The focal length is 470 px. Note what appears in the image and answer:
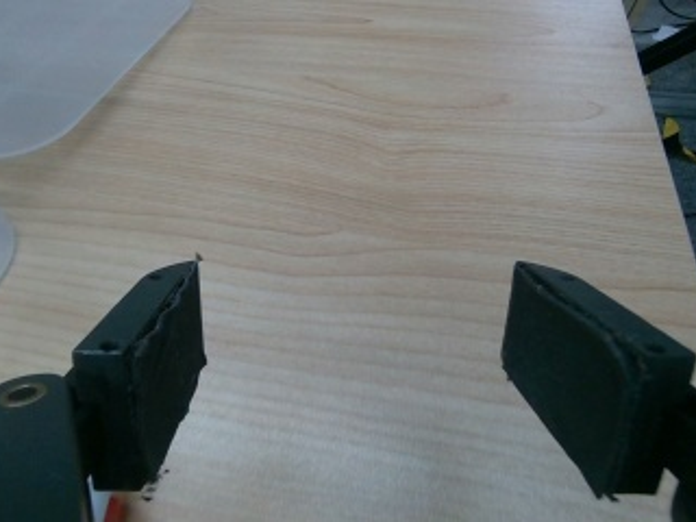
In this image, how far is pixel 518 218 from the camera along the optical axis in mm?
190

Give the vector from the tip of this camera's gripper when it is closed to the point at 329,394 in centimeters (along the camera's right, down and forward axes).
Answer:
(-0.6, 3.5, 3.5)

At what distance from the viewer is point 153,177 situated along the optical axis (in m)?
0.202

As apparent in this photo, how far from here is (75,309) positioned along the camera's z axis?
0.536 feet

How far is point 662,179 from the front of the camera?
203mm

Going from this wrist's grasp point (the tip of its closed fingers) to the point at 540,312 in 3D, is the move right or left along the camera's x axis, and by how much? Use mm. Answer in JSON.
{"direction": "right", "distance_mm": 35}

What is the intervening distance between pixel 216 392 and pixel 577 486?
0.107 meters

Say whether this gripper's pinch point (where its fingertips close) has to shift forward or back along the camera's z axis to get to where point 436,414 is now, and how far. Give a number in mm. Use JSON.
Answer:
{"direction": "forward", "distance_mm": 32}

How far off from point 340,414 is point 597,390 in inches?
3.30

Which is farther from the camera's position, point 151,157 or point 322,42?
point 322,42

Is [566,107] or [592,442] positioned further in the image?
[566,107]

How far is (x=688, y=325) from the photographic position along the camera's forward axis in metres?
0.164

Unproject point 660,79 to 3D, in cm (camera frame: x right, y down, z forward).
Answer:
(69.8, -40.8, 111.0)

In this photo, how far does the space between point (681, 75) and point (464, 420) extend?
4.241ft

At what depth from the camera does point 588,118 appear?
0.738 ft

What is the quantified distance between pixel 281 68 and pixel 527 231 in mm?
152

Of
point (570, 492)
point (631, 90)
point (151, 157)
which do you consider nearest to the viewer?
point (570, 492)

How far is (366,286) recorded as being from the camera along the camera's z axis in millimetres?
171

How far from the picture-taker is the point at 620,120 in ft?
0.736

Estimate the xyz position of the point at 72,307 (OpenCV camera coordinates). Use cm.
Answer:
(-10.0, 1.7, 16.4)

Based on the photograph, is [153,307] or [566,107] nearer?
[153,307]

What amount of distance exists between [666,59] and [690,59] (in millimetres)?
127

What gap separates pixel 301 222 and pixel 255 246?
0.068 feet

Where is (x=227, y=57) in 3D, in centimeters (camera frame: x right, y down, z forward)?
(-6.7, -11.2, 25.5)

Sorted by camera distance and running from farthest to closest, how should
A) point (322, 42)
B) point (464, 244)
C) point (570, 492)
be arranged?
point (322, 42) → point (464, 244) → point (570, 492)

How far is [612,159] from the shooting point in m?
0.209

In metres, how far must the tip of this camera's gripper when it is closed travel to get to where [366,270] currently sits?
0.062
